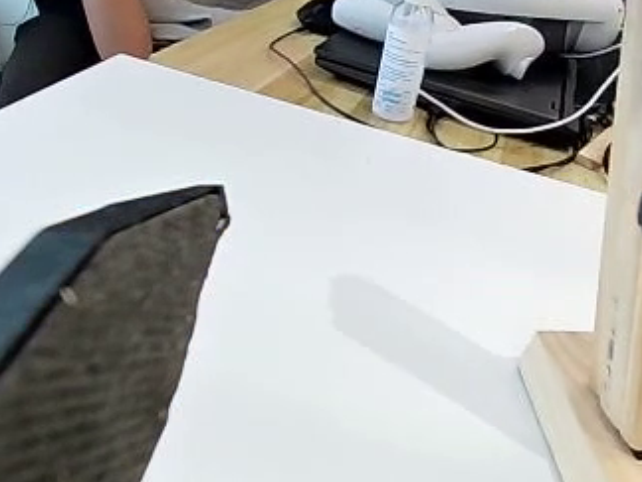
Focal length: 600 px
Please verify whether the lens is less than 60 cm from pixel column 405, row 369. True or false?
True.
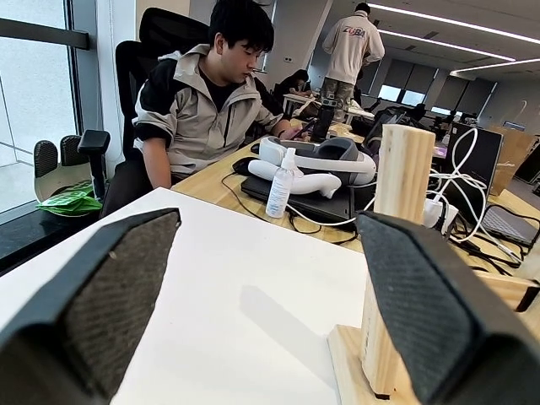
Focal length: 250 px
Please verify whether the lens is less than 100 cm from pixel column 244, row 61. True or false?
True.
